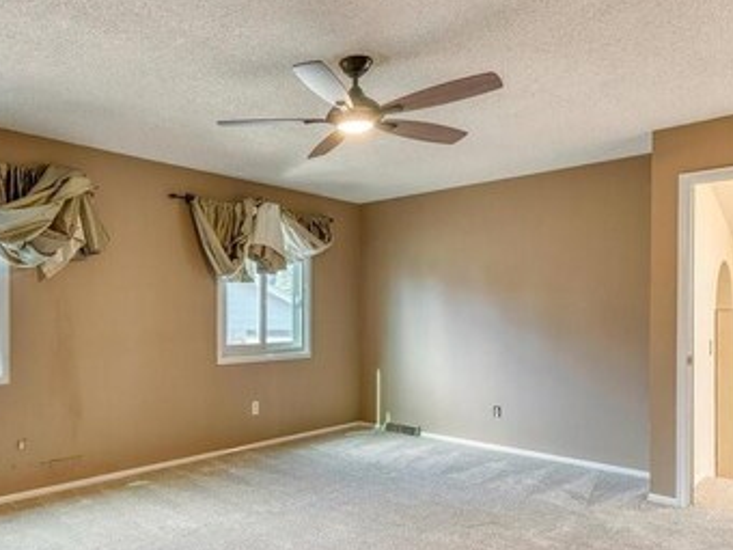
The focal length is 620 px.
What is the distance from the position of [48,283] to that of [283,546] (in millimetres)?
2342

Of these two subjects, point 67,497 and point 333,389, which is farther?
point 333,389

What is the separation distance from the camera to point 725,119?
4.28m

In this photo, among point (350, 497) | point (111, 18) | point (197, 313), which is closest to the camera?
point (111, 18)

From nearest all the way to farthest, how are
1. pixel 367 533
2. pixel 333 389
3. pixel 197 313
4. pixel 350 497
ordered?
1. pixel 367 533
2. pixel 350 497
3. pixel 197 313
4. pixel 333 389

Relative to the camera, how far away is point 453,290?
20.0 feet

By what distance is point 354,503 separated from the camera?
3902 mm

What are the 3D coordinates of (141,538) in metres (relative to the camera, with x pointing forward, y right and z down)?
(3.08, -1.22, 1.43)

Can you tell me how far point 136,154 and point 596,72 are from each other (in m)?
3.01

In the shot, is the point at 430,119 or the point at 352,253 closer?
the point at 430,119

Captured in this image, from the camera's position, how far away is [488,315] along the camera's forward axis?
588 cm

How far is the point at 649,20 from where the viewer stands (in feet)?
9.54

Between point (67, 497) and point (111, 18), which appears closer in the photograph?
point (111, 18)

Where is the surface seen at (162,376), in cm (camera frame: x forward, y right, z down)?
(463, -162, 80)

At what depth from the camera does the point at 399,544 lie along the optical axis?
3.25 metres

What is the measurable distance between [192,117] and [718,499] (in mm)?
4174

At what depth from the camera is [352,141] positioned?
14.2 ft

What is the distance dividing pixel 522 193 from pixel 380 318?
182 centimetres

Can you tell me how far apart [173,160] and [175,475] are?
244cm

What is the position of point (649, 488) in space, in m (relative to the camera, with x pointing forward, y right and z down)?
(4.39, 1.80, 1.42)

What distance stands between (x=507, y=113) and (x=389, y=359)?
312cm

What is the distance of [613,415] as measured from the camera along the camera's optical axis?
5197mm

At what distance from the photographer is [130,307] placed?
4422mm
